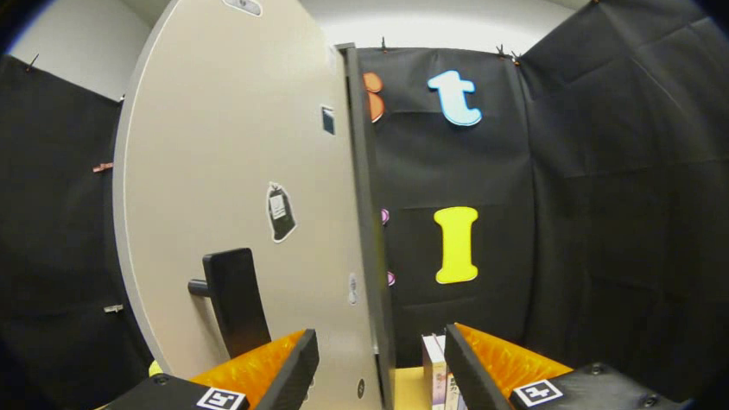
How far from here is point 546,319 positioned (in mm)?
757

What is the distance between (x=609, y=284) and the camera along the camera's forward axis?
52.7 centimetres

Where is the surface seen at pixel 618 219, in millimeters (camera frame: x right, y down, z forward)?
(665, 40, 522)

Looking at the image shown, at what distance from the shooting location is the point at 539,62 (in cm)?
75.4

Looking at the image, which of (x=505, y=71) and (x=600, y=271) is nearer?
(x=600, y=271)

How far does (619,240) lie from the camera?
1.678ft

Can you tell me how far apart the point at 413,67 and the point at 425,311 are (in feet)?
3.27

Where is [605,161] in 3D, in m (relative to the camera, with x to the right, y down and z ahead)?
(0.658, -0.142, 0.559)

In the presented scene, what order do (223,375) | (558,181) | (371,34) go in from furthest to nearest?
1. (371,34)
2. (558,181)
3. (223,375)

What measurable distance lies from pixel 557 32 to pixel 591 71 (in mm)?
235

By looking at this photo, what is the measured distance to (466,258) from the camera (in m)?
0.88

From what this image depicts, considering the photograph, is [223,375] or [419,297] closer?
[223,375]

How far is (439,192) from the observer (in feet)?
2.93

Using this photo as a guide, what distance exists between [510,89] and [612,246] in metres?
0.74

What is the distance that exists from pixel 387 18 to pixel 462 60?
1.364 ft

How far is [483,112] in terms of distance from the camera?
2.953ft

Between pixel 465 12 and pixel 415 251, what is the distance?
4.140 ft

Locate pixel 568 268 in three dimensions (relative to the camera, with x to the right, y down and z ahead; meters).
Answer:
(0.635, 0.224, 0.697)

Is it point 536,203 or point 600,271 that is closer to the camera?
point 600,271

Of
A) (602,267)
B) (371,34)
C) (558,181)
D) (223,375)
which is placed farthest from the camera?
(371,34)

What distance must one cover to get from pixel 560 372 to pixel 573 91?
0.93 m

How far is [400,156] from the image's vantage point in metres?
0.91

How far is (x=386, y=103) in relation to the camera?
91.9 cm
